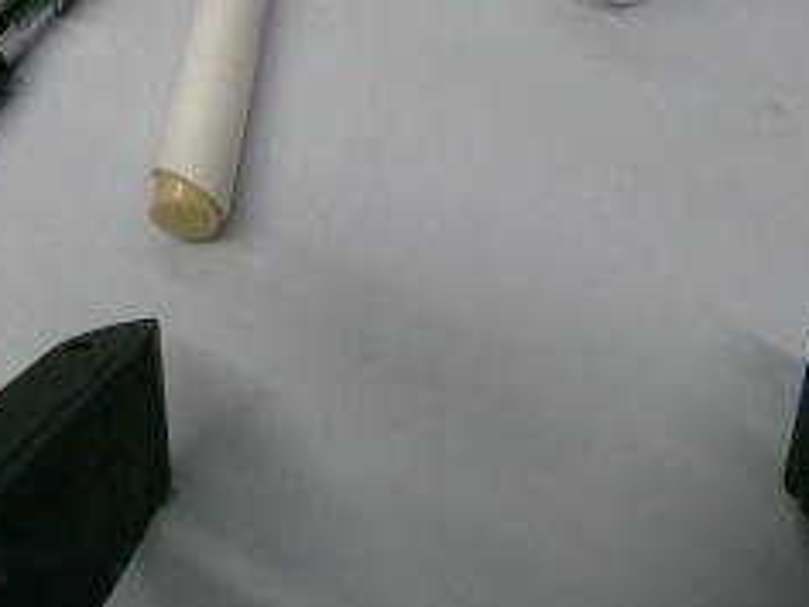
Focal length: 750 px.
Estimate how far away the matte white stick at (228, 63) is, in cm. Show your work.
Actual size ~ 1.1 cm
Edge pixels: (183, 55), (254, 69)
Size in pixels = sqrt((254 - 183)**2 + (69 - 55)**2) = 72 px
Distance = focal length * actual size / size in pixels = 750 * 1.1 / 72 = 11.5 cm
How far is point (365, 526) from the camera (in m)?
0.10
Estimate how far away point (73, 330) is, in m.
0.11
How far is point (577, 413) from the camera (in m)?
0.10
